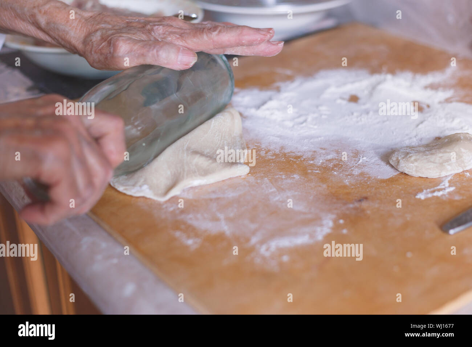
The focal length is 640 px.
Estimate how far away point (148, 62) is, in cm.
54.6
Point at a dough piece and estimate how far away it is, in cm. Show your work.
Position in the image: (190, 161)
Edge pixels: (125, 193), (241, 133)
Size in the image = √((241 − 125)² + (193 − 133)²) = 131 px
Physical size ≈ 11.0 cm
Distance = focal length × physical size ÷ size in the image = 640 × 11.0 ÷ 131 = 53.7 cm
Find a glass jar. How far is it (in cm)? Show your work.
Position in the image: (162, 103)
Edge pixels: (124, 120), (231, 73)
Size in the image = √((231 − 124)² + (120 − 73)²) = 117 px
Physical size ≈ 10.0 cm
Distance = focal length × physical size ÷ size in the image = 640 × 10.0 ÷ 117 = 54.7 cm
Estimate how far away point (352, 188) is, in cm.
53.5
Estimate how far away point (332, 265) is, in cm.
46.2
